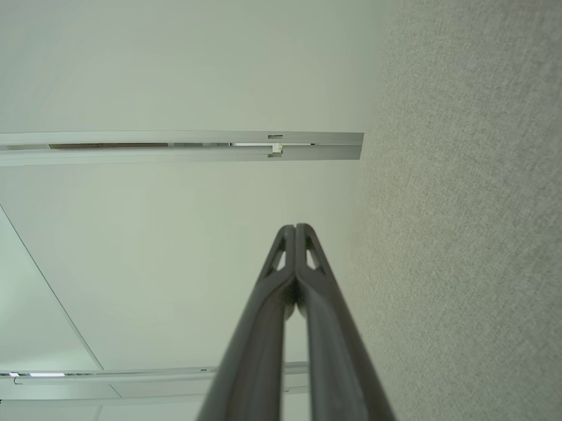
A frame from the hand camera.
Could you estimate how far the ceiling rail at 145,156 is from the camera (centimeters)? Tell me briefly.
The depth at the ceiling rail at 145,156 is 72.7 centimeters.
Tell me the distance from the viewpoint to the surface at 294,74. I need it in centimeters. Tell me briefly.
The depth of the surface at 294,74 is 63.8 centimeters.
What's the depth to the surface at 257,155 (centimeters)? Tell me briefly.
The depth of the surface at 257,155 is 74.4 centimeters.
In this picture, how far from the camera is the surface at 39,363 (centimeters)? Answer in a sentence.
Seen from the camera, the surface at 39,363 lies at a depth of 118.5 centimeters.
Is the surface at 65,251 at less than 200 centimeters from the camera? (Y/N)
Y
Let me know the depth of the surface at 497,309. I need it in centimeters. Tell me briefly.
The surface at 497,309 is at a depth of 16.2 centimeters.
Find the depth of the surface at 517,85. I need it in centimeters. Answer in a sentence.
In camera coordinates, the surface at 517,85 has a depth of 14.5 centimeters.
